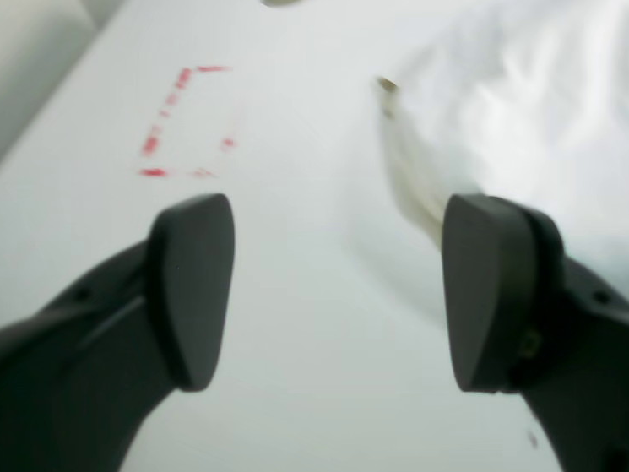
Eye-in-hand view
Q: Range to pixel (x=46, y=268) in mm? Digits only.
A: 365
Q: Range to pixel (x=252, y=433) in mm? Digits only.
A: 249
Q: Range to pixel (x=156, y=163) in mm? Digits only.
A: 419
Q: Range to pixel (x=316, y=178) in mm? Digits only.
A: 363
